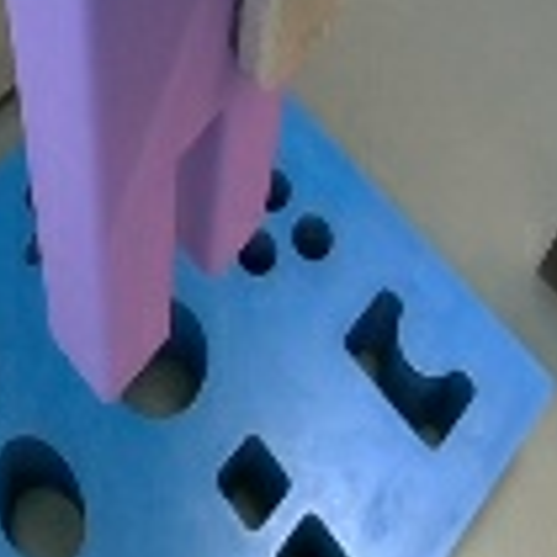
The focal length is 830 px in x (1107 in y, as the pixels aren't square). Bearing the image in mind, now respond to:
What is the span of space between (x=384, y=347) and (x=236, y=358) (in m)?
0.079

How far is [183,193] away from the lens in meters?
0.191

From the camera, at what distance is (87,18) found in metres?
0.112

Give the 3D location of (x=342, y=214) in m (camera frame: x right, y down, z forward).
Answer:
(0.029, -0.023, 0.398)

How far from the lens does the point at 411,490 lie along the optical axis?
0.356 metres

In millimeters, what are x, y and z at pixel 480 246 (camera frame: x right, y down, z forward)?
(106, -14, 461)

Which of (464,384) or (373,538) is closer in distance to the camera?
(373,538)

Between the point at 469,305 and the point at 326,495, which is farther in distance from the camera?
the point at 469,305

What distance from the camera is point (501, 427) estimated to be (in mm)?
370

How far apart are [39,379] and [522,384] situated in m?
0.207

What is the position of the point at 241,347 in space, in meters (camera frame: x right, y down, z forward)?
(-0.017, 0.022, 0.369)

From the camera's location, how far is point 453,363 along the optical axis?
0.378 m

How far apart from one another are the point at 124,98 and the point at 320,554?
263mm

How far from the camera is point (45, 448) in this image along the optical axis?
0.348 meters

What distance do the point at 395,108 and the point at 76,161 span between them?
372mm

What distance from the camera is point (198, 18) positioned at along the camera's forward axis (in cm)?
13.3

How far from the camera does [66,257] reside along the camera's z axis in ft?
0.521

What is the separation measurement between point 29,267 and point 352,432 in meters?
0.152

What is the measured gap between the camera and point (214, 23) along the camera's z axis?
13.9 centimetres

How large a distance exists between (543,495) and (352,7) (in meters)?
0.234
